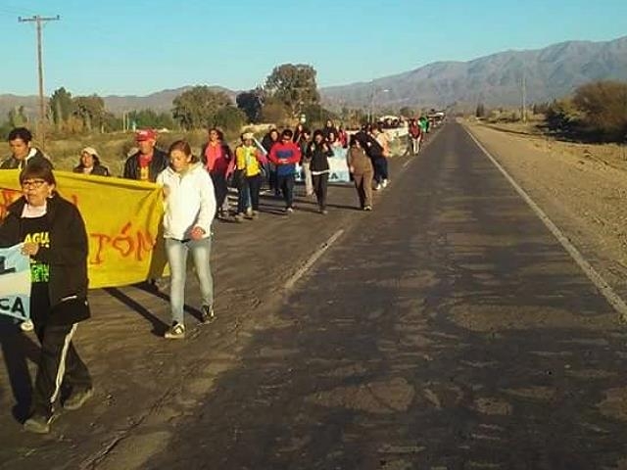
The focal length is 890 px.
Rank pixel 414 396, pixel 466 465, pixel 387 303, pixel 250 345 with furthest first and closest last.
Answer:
1. pixel 387 303
2. pixel 250 345
3. pixel 414 396
4. pixel 466 465

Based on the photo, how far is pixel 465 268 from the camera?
11.3 metres

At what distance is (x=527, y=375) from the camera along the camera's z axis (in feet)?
21.7

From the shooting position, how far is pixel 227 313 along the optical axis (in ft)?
29.5

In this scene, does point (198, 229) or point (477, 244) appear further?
point (477, 244)

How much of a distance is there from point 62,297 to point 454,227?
421 inches

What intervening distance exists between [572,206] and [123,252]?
1260cm

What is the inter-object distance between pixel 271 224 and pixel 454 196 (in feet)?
21.3

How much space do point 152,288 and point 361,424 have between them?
5.55 m

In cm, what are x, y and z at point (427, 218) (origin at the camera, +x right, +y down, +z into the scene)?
(219, -31, 1708)

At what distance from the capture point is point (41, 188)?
5.65m

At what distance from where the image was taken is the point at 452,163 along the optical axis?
37062mm

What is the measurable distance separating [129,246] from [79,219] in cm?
410

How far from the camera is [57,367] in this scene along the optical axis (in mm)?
5719

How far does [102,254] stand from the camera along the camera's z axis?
9.94 meters

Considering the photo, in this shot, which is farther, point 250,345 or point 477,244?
point 477,244

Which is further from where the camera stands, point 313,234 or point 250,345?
point 313,234

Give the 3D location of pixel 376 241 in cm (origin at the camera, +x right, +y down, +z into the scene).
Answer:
(100, 10, 1406)

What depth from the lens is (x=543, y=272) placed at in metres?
10.9

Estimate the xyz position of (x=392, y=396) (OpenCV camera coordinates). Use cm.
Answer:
(55, 112, 620)

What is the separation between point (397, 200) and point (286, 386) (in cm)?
1488

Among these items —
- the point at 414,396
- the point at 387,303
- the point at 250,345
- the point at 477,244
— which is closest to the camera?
the point at 414,396

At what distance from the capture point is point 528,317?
8.52 m
